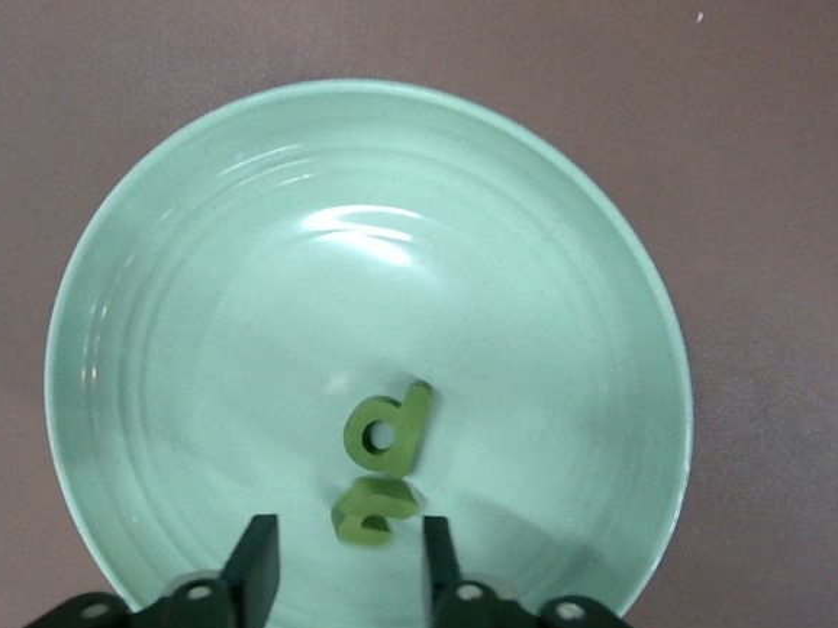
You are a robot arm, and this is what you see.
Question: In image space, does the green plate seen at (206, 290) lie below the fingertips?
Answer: No.

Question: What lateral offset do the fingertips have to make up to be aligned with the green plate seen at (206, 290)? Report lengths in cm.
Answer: 5.0 cm left or so.

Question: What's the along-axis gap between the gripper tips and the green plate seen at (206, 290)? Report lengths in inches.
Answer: 1.4 in ahead.

